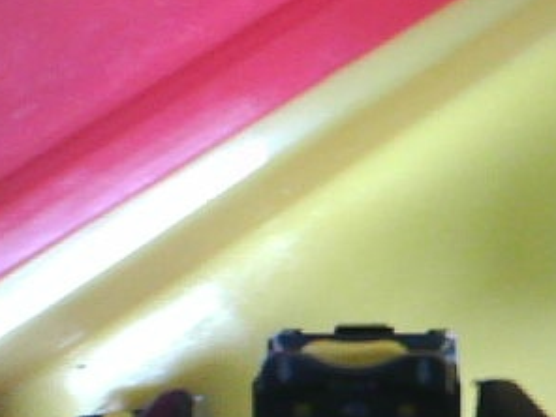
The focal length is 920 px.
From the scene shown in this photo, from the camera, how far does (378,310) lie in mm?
241

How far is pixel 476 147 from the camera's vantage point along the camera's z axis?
0.773ft

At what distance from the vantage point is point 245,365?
246 millimetres

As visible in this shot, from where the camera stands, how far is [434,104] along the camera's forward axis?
23.1cm

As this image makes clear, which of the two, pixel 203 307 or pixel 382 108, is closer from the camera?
pixel 382 108

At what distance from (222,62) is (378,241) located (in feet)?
0.20

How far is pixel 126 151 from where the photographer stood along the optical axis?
221 millimetres

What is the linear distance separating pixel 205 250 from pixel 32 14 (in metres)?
0.08

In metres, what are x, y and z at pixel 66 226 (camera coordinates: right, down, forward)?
(-0.049, 0.004, 0.220)

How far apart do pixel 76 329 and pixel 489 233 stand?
11.0cm

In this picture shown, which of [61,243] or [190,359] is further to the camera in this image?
[190,359]

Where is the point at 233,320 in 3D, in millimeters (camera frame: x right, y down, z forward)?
(-12, 30, 245)

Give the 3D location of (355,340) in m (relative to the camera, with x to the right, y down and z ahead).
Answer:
(0.011, 0.019, 0.132)

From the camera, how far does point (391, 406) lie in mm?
124

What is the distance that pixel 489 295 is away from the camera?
0.24 m

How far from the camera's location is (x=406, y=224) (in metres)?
0.24

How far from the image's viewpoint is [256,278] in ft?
0.80

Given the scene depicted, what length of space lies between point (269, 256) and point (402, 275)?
0.04 m

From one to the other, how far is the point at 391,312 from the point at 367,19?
7.7 cm
